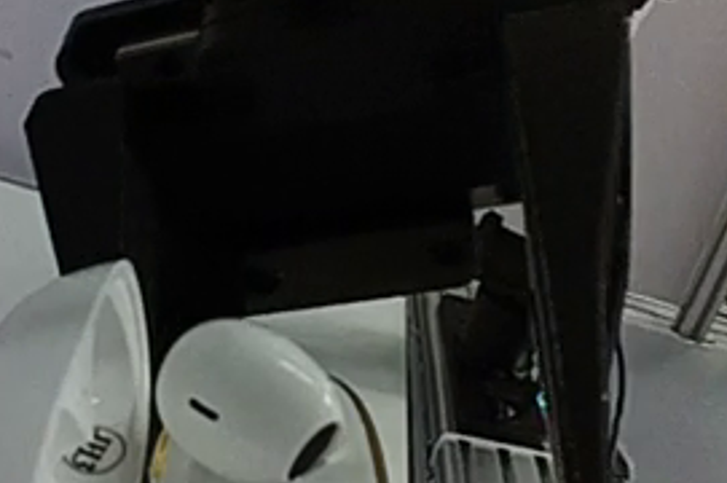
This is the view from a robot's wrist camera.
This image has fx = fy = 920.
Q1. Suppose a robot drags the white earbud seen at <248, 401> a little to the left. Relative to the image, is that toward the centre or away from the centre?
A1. away from the centre

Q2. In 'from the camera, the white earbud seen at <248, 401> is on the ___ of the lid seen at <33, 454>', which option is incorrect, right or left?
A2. left

